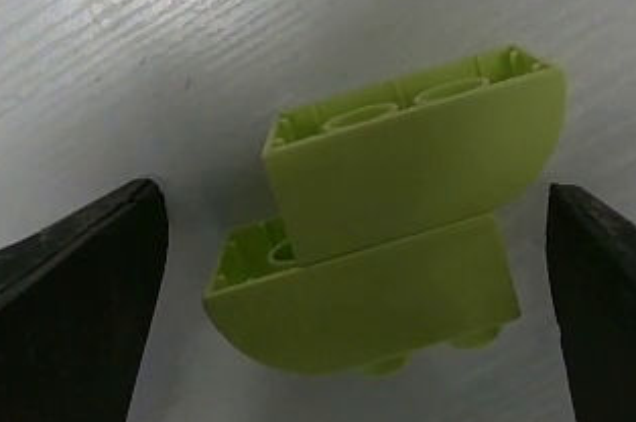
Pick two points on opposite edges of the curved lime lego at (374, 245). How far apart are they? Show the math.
Real size ≈ 5.5 cm
Endpoints: (345, 371), (415, 73)
Size in the image = sqrt((415 - 345)^2 + (371 - 73)^2) = 306 px
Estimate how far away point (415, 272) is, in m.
0.123
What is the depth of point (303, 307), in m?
0.125
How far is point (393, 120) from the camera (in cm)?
12.0
